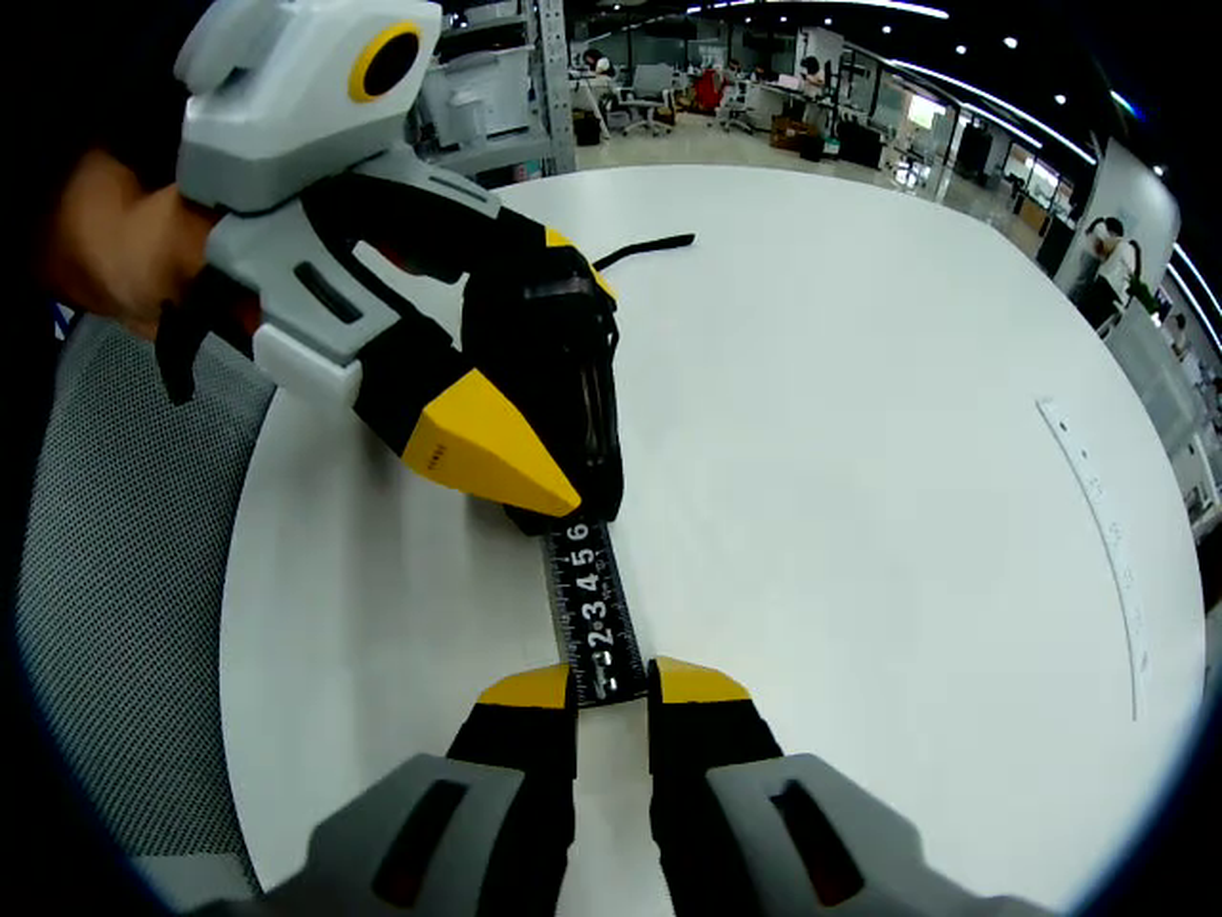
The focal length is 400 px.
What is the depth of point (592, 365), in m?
0.109
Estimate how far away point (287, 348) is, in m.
0.067
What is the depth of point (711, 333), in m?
0.212
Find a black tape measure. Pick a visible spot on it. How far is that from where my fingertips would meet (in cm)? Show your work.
Where the fingertips would meet: pixel (629, 657), depth ≈ 12.5 cm
Black tape measure: pixel (592, 616), depth ≈ 12.3 cm
Forward = object depth − fingertip depth = 12.3 − 12.5 = -0.2 cm
Right of the fingertips ≈ -1.2 cm
Down from the fingertips ≈ -1.6 cm
Total distance = √(forward² + right² + down²) = √((-0.2)² + (-1.2)² + (-1.6)²) = 2.0 cm
